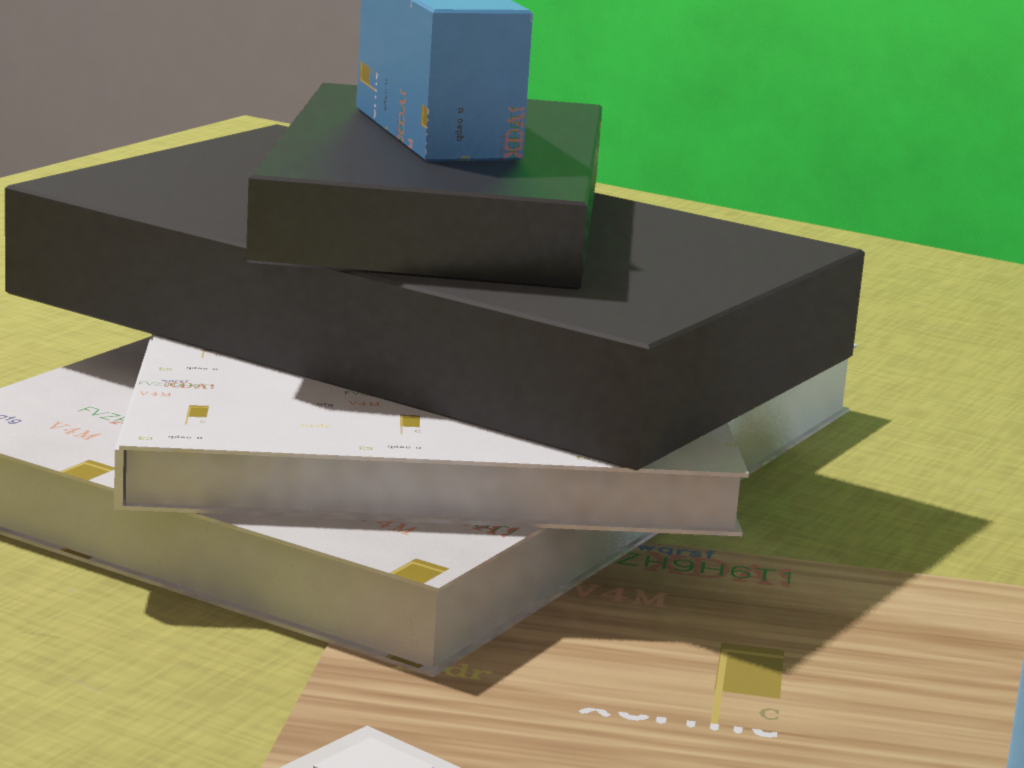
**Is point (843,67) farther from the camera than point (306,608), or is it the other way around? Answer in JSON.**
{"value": "point (843,67)"}

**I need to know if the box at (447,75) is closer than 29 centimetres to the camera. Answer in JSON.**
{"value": false}

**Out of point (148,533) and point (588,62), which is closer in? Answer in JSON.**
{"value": "point (148,533)"}

